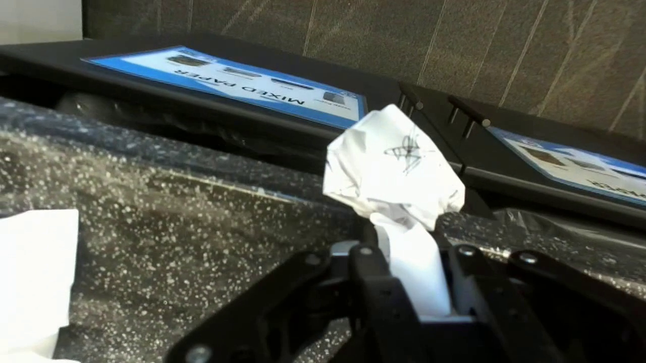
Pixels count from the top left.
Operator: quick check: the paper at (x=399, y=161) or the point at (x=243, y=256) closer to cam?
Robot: The paper at (x=399, y=161) is in front.
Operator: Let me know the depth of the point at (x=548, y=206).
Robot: About 36.5 cm from the camera.
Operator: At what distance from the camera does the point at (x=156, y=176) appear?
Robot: Roughly 17.7 cm.
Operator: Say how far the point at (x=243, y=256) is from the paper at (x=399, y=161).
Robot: 9.7 cm or so.
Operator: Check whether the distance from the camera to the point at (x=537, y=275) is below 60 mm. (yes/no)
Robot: no
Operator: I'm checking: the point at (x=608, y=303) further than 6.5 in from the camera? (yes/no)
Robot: no
